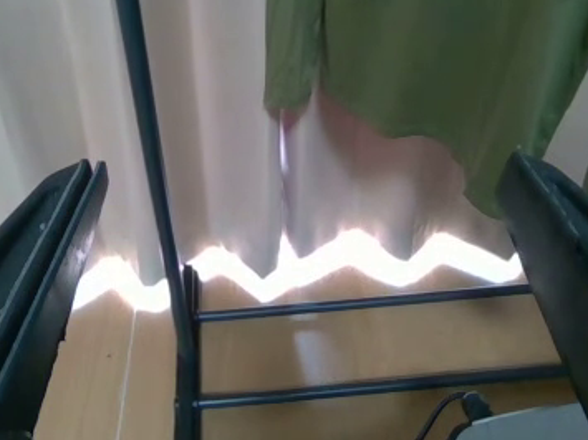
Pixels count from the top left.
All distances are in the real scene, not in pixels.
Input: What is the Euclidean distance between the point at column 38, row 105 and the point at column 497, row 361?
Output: About 32.3 in, straight-line.
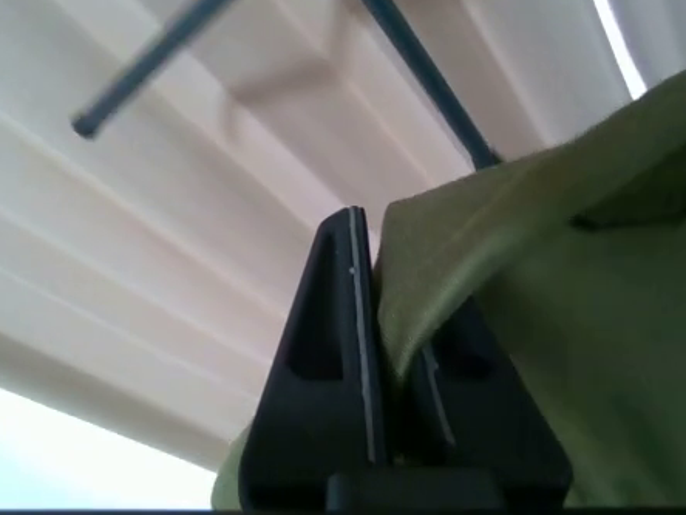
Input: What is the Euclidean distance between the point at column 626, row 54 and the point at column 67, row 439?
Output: About 47.2 in, straight-line.
